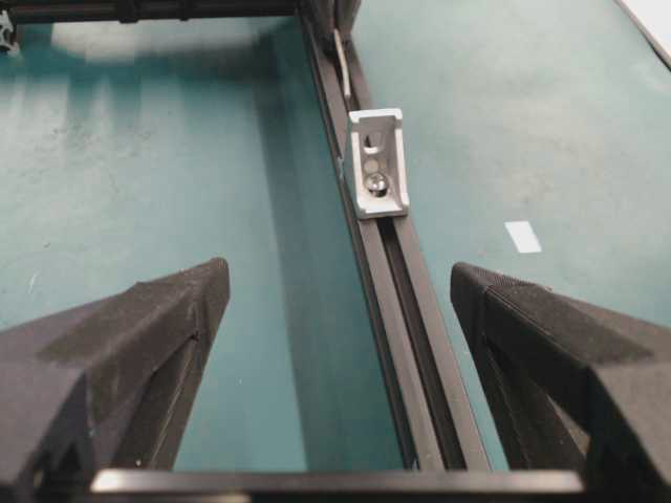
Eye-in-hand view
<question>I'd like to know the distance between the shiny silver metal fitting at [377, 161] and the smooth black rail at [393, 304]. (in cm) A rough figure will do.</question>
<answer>Just about 6 cm.</answer>
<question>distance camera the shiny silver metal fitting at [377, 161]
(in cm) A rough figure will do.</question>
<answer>Estimated at 25 cm.</answer>
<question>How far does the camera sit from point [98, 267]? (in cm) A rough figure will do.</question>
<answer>About 26 cm.</answer>
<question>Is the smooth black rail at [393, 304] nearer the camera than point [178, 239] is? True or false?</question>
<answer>true</answer>
